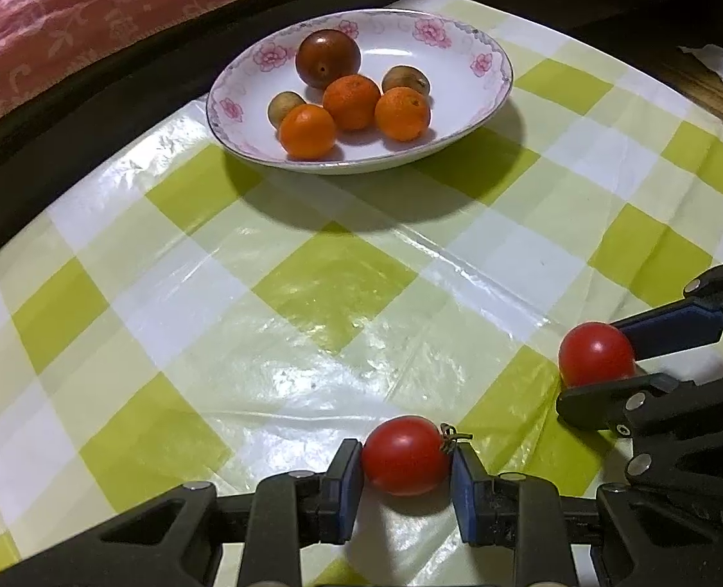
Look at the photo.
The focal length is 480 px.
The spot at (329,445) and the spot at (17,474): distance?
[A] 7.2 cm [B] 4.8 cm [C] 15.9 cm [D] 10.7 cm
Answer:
C
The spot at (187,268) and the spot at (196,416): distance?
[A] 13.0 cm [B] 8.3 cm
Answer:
B
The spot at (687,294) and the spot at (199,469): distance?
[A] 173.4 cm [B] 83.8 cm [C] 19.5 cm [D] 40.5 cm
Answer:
C
